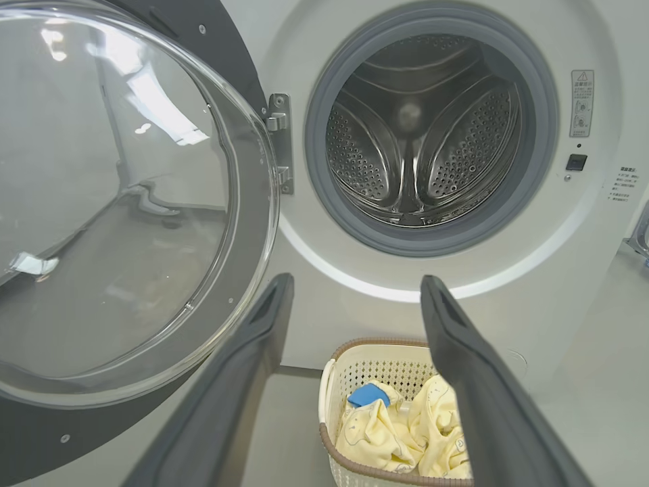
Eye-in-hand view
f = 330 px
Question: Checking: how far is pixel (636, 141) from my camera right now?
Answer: About 35.6 centimeters

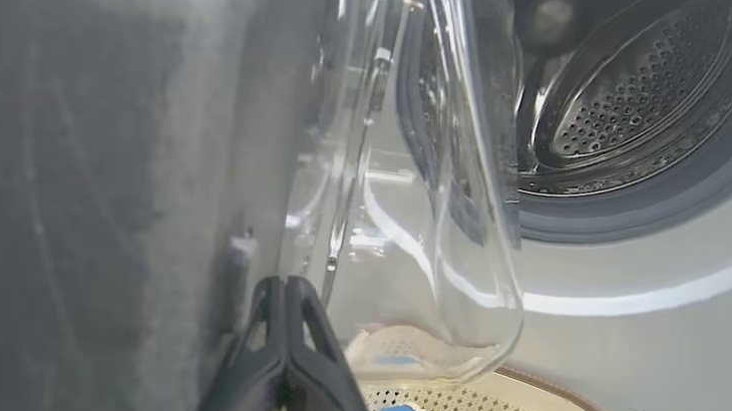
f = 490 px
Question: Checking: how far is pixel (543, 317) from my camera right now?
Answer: About 54.8 centimeters

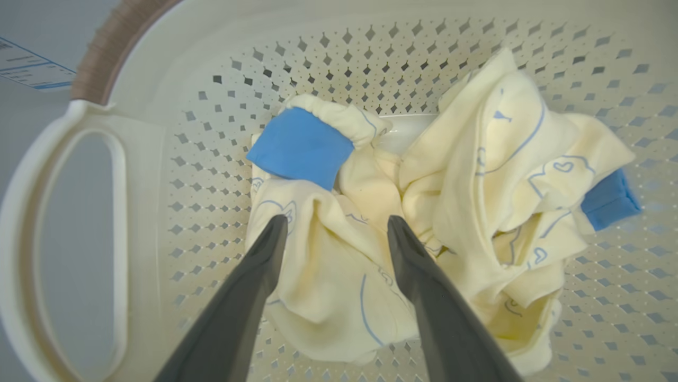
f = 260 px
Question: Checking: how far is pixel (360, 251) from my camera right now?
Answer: About 14.9 centimeters

